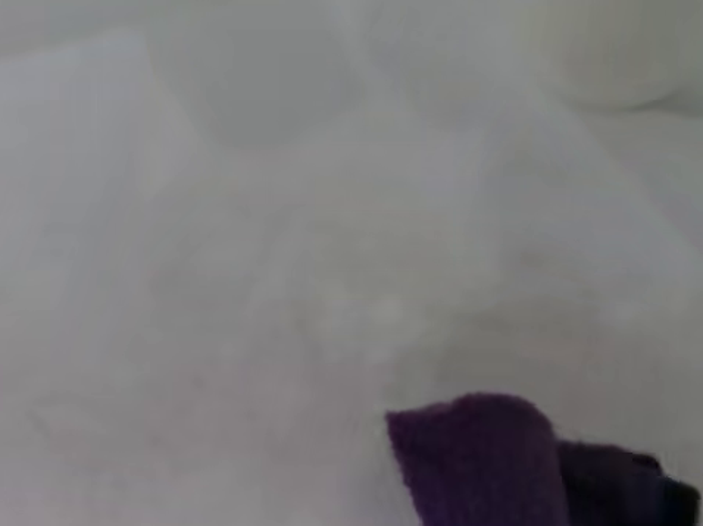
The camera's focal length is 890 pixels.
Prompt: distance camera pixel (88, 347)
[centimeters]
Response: 27.6

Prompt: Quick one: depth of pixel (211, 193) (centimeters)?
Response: 29.6

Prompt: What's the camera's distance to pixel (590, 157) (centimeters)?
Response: 30.0

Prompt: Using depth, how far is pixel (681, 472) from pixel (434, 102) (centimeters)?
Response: 14.2

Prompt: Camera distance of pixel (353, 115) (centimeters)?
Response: 30.7

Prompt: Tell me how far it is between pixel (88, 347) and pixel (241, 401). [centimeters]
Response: 5.1

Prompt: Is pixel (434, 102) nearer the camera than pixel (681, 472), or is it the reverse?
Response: pixel (681, 472)

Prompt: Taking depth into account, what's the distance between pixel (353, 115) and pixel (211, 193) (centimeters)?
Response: 5.6

